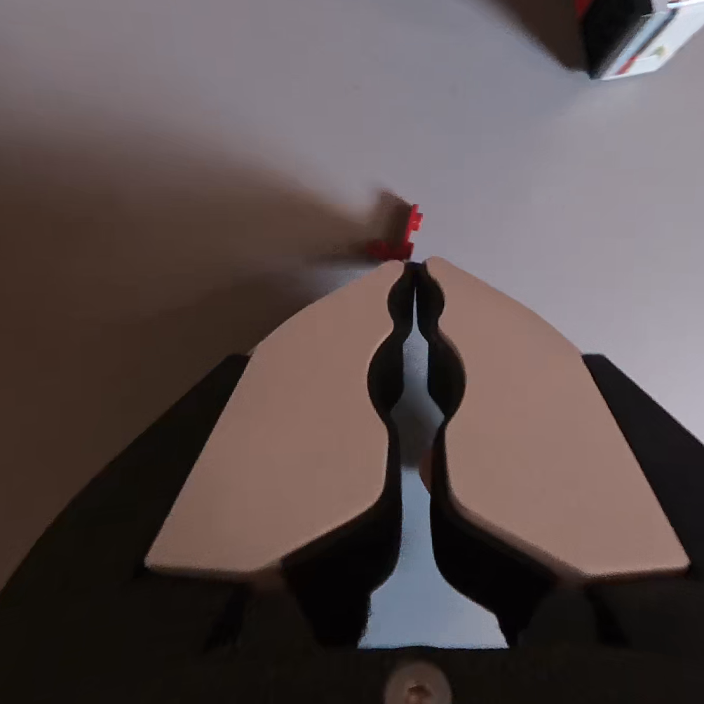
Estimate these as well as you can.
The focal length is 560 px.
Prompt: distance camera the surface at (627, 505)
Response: around 0.069 m

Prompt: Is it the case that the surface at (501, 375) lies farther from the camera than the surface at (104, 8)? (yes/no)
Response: no

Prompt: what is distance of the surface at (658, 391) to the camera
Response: around 0.146 m

